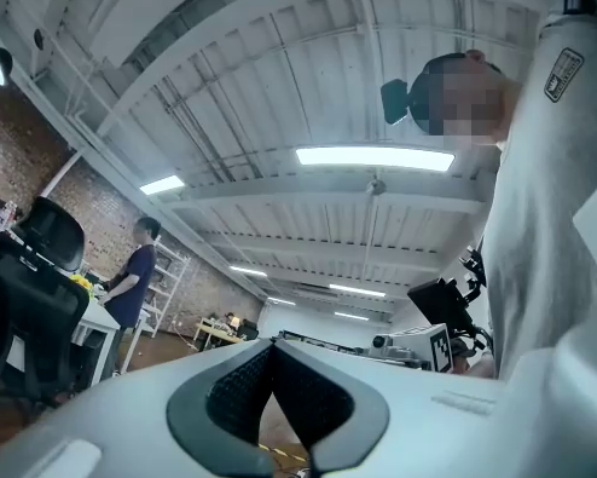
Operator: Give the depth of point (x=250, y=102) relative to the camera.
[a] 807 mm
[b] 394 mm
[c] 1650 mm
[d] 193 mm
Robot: c
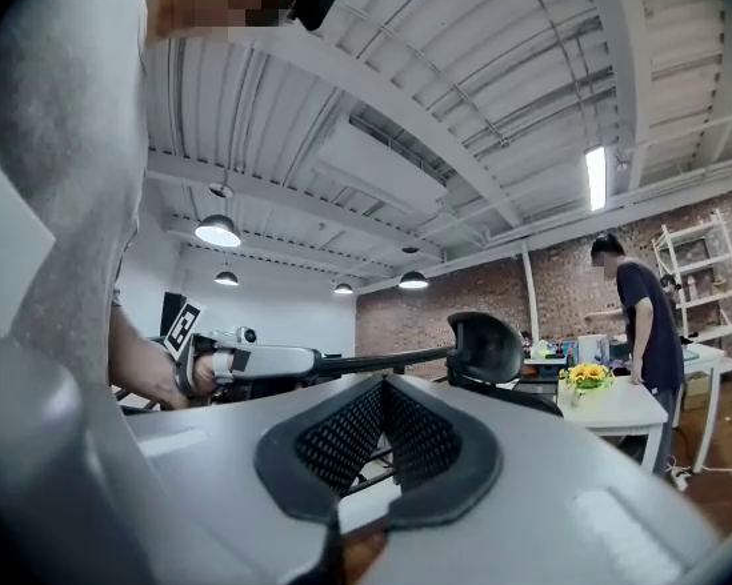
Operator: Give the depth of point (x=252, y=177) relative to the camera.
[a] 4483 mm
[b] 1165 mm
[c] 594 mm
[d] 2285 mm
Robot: d
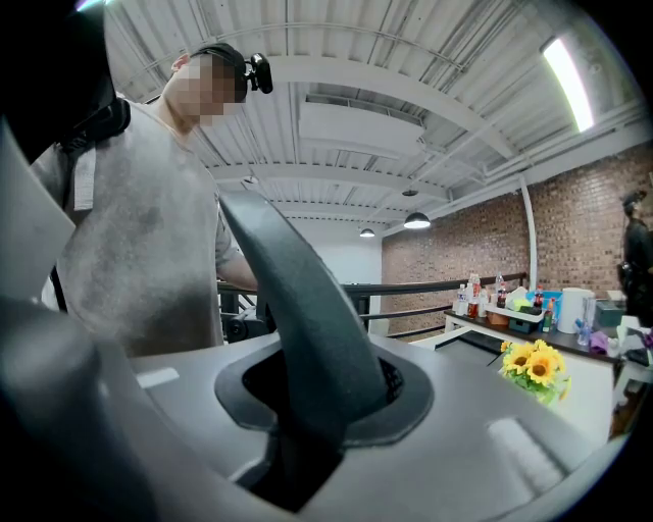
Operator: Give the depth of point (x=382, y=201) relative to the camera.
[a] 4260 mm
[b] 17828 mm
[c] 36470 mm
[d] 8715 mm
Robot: a
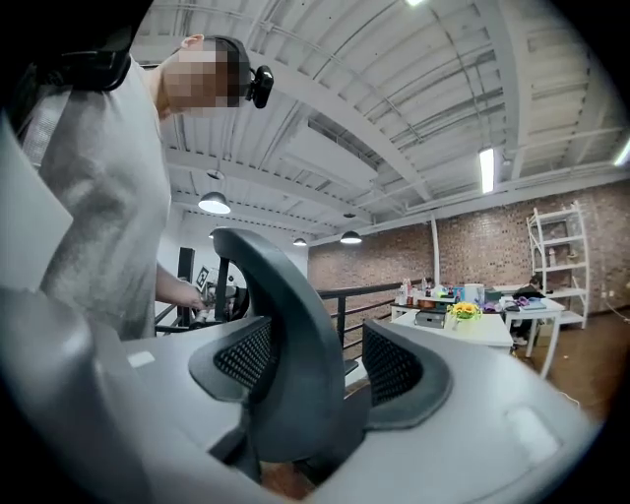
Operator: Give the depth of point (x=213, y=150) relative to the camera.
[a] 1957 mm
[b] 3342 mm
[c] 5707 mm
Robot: a
